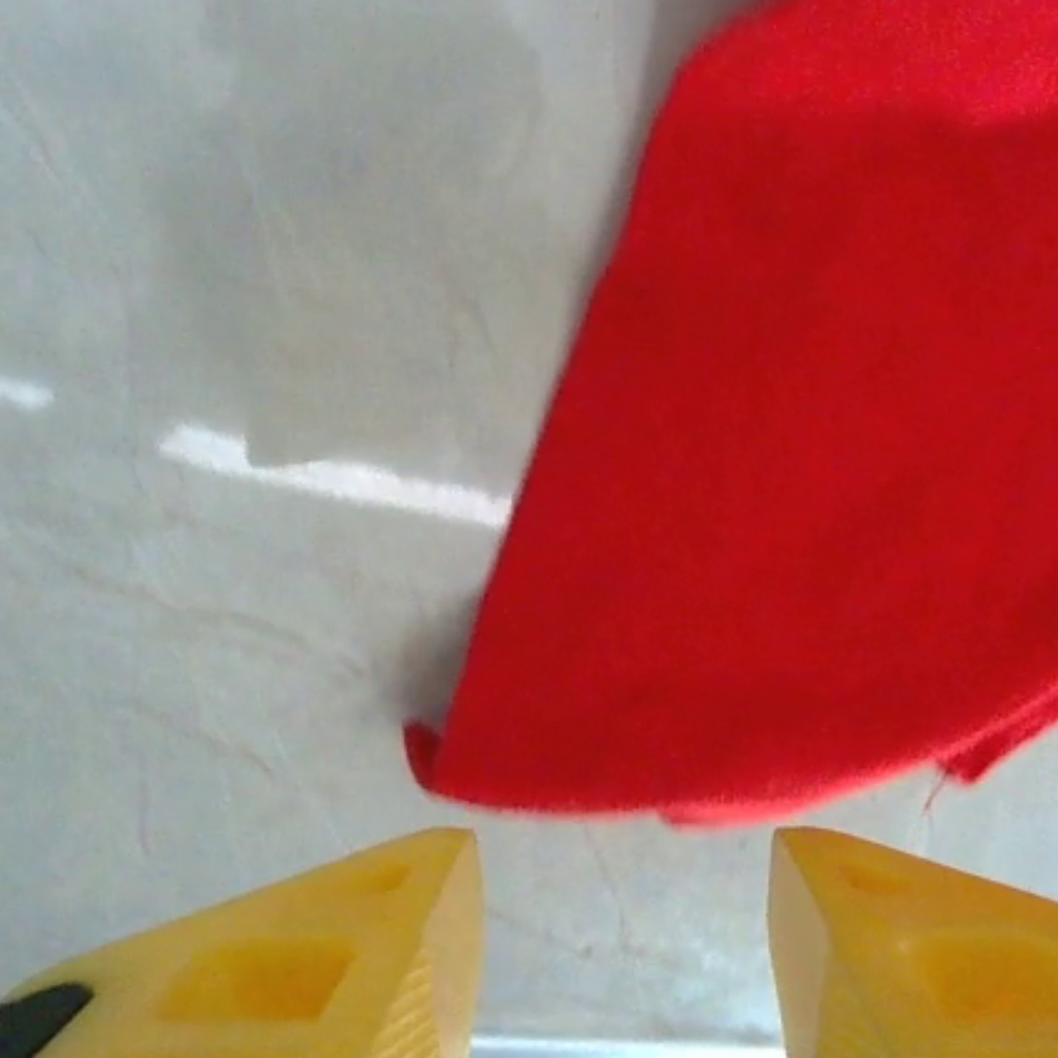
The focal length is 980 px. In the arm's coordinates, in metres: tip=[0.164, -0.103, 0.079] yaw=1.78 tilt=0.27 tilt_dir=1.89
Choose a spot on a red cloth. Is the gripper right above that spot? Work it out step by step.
Red cloth: at (1006, 340)
Going straight down, the gripper lands at: (509, 572)
Error right in the image ≈ 0.078 m
Error up in the image ≈ 0.031 m
Image right, in the arm's axes = (cos(yaw), sin(yaw)) = (cos(1.78), sin(1.78)) = (-0.208, 0.978)
Image up, in the arm's axes = (-sin(yaw), cos(yaw)) = (-0.978, -0.208)
Move = error right × image right + error up × image up = 0.078 × (-0.208, 0.978) + 0.031 × (-0.978, -0.208) = (-0.047, 0.070) m
New position = tip + move = (0.164, -0.103) + (-0.047, 0.070) = (0.117, -0.033) m
Distance to move = √((-0.047)² + 0.070²) = 0.084 m
Lined up (within 0.02 m)? 0.084 ≥ 0.02, so no
